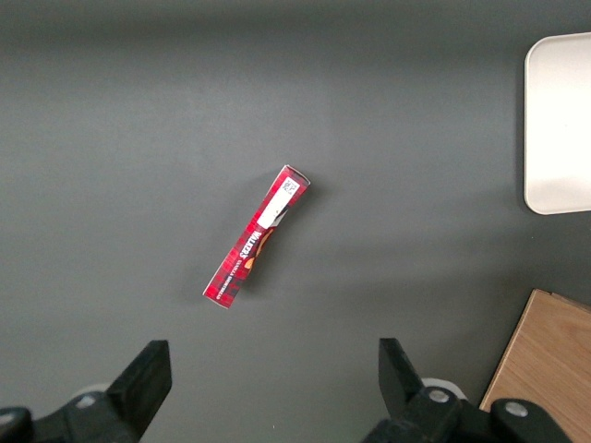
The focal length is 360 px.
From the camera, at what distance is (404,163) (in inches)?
21.73

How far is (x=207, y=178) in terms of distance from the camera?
551 millimetres

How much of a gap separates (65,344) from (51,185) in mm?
262

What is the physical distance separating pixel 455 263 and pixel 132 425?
558 millimetres

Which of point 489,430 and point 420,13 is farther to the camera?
point 420,13

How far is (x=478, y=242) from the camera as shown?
0.573 m

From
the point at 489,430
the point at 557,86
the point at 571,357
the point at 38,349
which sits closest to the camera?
the point at 489,430

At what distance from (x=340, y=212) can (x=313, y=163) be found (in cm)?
8.7

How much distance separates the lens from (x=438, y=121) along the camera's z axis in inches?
21.40

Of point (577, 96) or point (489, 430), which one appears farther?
point (577, 96)

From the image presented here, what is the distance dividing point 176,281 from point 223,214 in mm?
133

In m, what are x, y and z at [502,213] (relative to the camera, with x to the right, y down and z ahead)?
(0.326, -0.020, 0.568)

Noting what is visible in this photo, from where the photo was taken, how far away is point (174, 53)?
1.711ft

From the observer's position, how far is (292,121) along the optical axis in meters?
0.540

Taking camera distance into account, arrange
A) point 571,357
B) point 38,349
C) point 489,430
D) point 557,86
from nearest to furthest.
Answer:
point 489,430
point 571,357
point 557,86
point 38,349

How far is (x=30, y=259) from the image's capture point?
565 millimetres

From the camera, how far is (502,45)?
529 mm

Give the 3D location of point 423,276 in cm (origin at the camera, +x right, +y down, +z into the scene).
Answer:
(20.3, 8.1, 57.9)

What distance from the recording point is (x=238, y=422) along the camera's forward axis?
61.5 cm

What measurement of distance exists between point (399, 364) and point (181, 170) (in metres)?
0.498

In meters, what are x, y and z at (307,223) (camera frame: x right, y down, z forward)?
(0.016, -0.004, 0.565)

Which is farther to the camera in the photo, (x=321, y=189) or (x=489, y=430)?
(x=321, y=189)

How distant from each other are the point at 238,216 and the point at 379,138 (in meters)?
0.248
